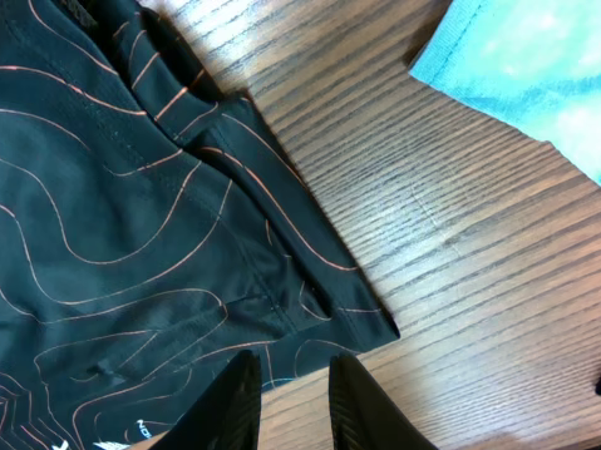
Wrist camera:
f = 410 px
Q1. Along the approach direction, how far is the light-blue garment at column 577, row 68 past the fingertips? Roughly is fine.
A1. About 8 cm

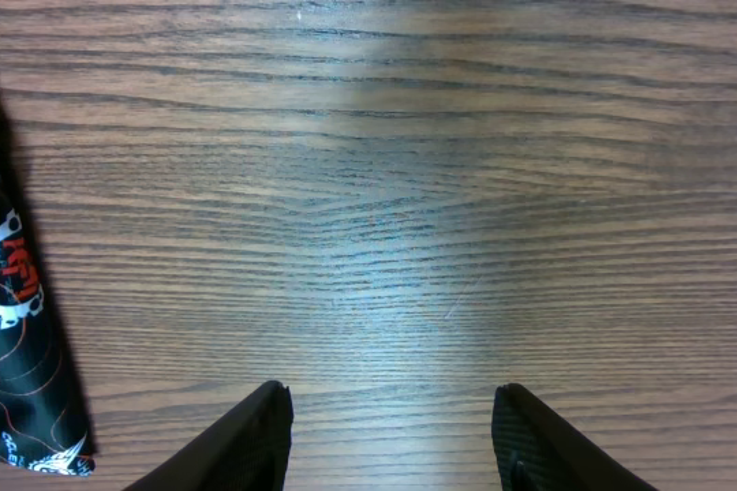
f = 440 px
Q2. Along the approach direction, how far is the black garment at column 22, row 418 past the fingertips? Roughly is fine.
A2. About 7 cm

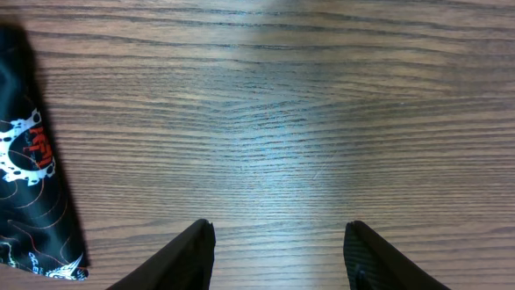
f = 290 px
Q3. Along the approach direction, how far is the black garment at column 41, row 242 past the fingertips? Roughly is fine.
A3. About 7 cm

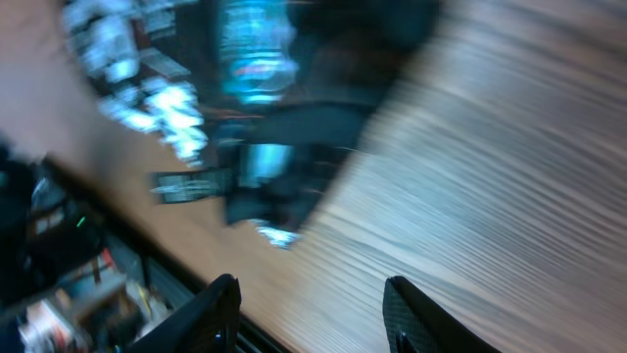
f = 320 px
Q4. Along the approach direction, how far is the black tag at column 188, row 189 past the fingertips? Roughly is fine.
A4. About 18 cm

